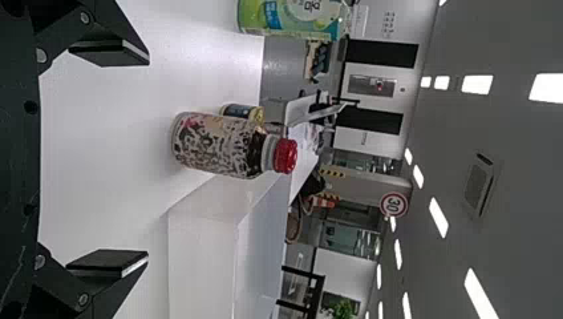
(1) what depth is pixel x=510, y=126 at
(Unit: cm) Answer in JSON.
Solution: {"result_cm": 347.7}
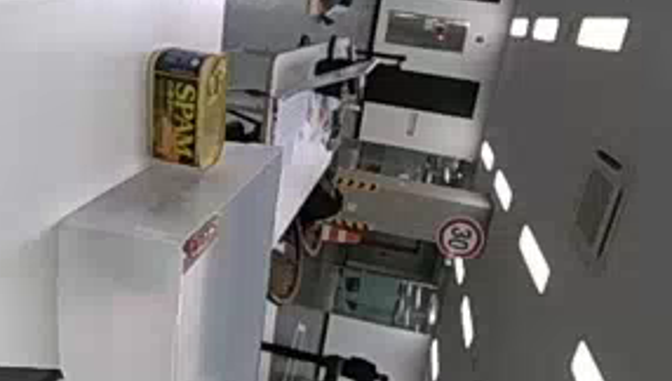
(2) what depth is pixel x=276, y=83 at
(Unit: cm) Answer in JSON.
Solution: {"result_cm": 125.6}
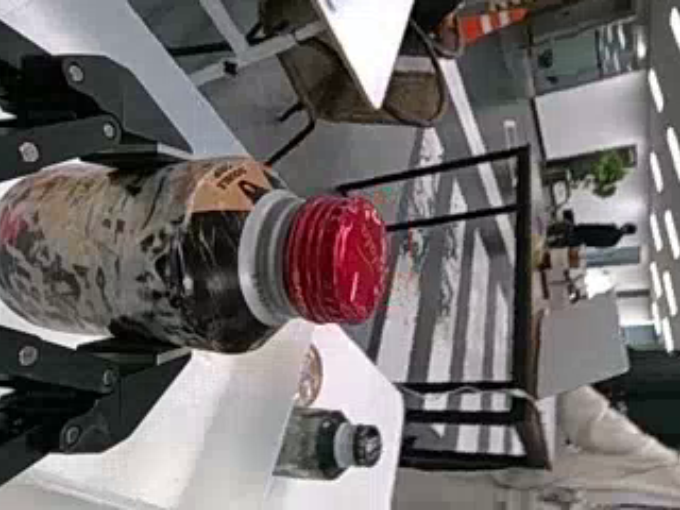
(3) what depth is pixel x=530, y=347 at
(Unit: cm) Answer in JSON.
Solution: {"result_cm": 126.1}
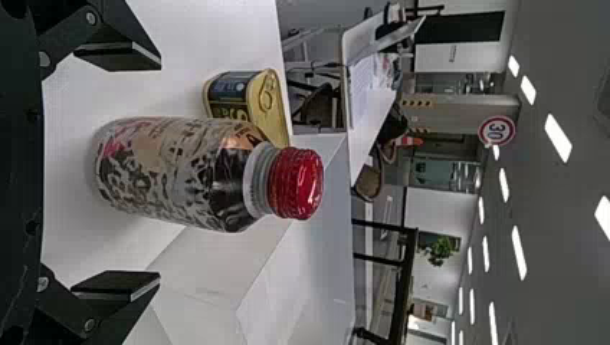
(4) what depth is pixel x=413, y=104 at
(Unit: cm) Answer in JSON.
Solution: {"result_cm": 771.1}
